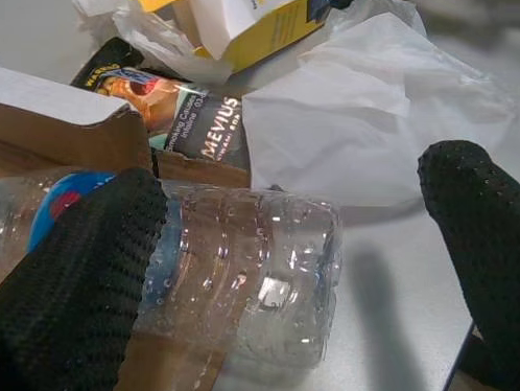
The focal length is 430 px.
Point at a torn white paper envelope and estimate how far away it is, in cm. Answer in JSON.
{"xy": [351, 154], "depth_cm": 15.5}
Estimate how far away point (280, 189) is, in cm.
14.9
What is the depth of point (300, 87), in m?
0.163
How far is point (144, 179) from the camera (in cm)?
9.7
